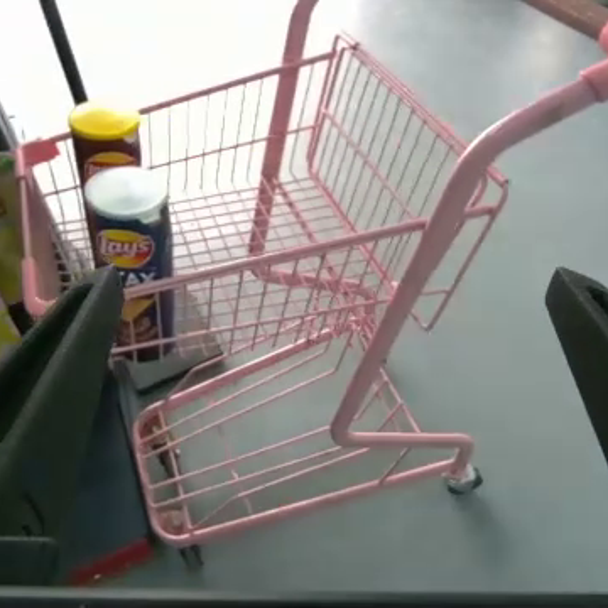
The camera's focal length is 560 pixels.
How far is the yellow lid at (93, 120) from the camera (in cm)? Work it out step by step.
Physical size ≈ 6.6 cm
Edge pixels: (69, 115), (137, 129)
Size in the image = √((137 − 69)² + (129 − 115)²) = 69 px
Depth = focal length × physical size / size in the image = 560 × 6.6 / 69 = 53.6 cm
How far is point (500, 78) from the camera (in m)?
2.38
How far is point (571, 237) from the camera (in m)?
1.65
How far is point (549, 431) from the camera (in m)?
1.25
